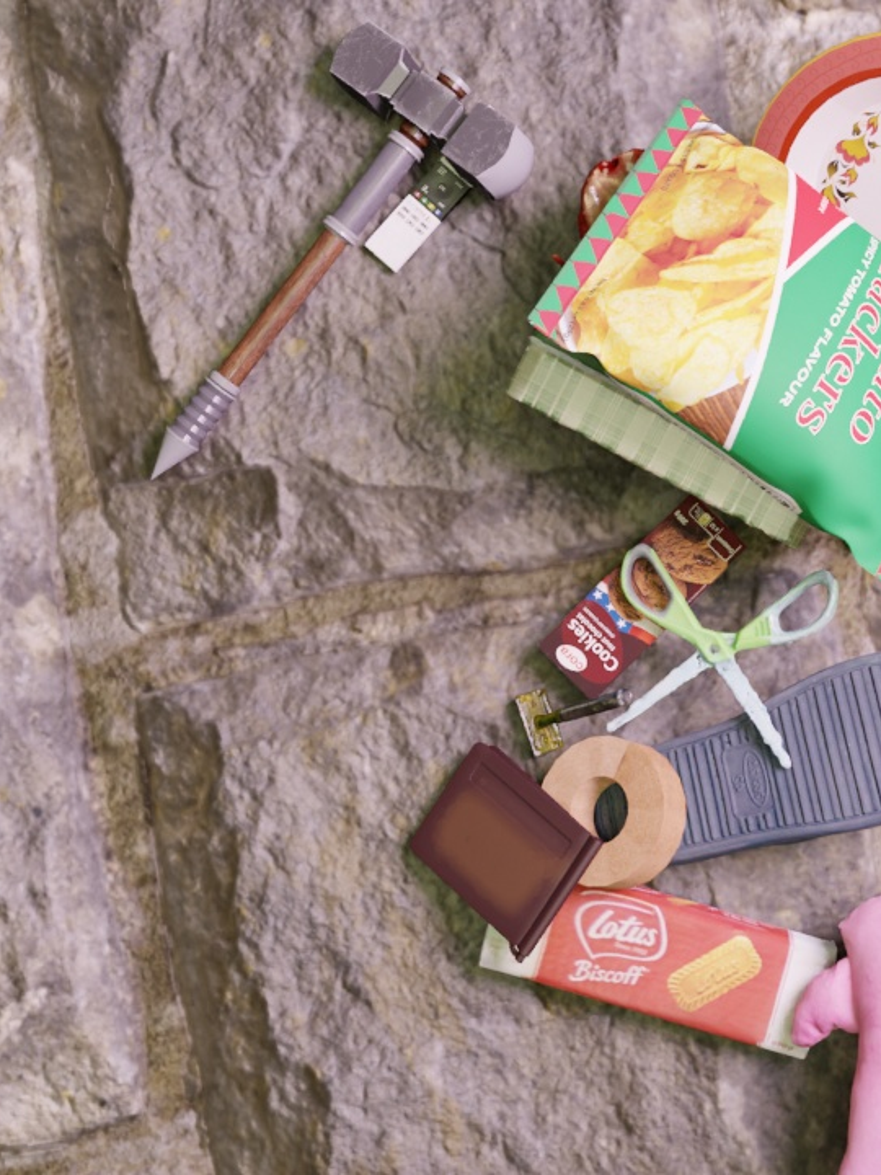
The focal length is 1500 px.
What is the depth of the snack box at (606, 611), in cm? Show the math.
Edges: (564, 675), (723, 517)
True span ≈ 14.6 cm
Span in pixels = √((723 - 564)² + (675 - 517)²) = 224 px
Depth = focal length · true span / span in pixels = 1500 · 14.6 / 224 = 97.8 cm
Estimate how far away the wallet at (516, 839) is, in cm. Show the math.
Edges: (438, 793), (561, 906)
True span ≈ 10.6 cm
Span in pixels = √((561 - 438)² + (906 - 793)²) = 167 px
Depth = focal length · true span / span in pixels = 1500 · 10.6 / 167 = 95.2 cm
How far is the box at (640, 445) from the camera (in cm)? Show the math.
Edges: (519, 362), (802, 522)
True span ≈ 20.4 cm
Span in pixels = √((802 - 519)² + (522 - 362)²) = 325 px
Depth = focal length · true span / span in pixels = 1500 · 20.4 / 325 = 94.2 cm
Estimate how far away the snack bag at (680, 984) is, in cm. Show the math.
Edges: (479, 955), (807, 1049)
True span ≈ 22.0 cm
Span in pixels = √((807 - 479)² + (1049 - 955)²) = 341 px
Depth = focal length · true span / span in pixels = 1500 · 22.0 / 341 = 96.8 cm
